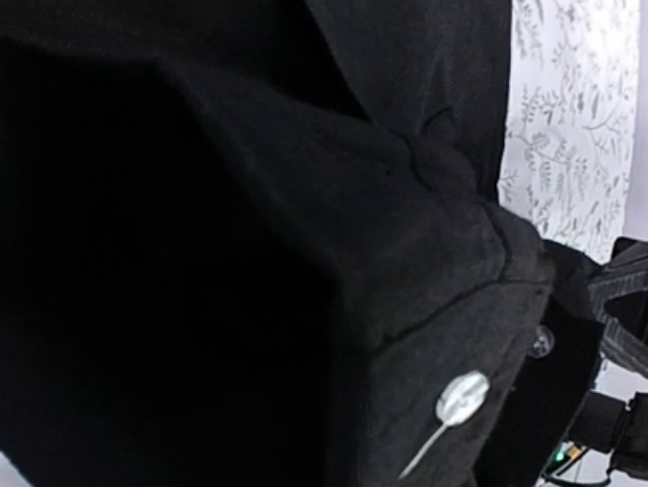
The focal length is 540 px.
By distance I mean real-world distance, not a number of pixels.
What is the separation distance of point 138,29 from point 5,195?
0.051 metres

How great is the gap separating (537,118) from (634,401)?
35.9cm

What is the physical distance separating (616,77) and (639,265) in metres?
0.359

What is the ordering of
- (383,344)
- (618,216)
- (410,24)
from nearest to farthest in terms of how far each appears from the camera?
(383,344) → (410,24) → (618,216)

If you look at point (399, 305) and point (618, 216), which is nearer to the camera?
point (399, 305)

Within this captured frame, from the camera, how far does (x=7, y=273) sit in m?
0.109

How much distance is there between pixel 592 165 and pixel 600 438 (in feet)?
0.933

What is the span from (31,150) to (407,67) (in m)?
0.134

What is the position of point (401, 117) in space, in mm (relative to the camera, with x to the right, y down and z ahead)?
(28, -46, 194)

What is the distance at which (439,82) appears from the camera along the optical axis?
0.216 m

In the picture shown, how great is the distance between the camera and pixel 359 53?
6.86 inches

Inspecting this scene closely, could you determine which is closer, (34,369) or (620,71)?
(34,369)

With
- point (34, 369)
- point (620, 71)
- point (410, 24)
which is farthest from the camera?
point (620, 71)

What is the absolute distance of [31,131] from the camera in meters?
0.107

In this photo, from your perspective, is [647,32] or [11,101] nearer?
[11,101]

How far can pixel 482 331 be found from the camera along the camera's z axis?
83 millimetres

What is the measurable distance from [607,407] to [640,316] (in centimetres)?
34.0

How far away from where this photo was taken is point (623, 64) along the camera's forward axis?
0.507m

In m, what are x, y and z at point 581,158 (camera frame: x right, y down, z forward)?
(0.218, -0.074, 0.424)

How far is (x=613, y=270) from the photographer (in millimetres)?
222

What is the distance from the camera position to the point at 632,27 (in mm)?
535

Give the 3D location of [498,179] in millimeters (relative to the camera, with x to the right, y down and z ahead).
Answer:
(94, -35, 283)

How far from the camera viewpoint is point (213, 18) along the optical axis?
5.38 inches
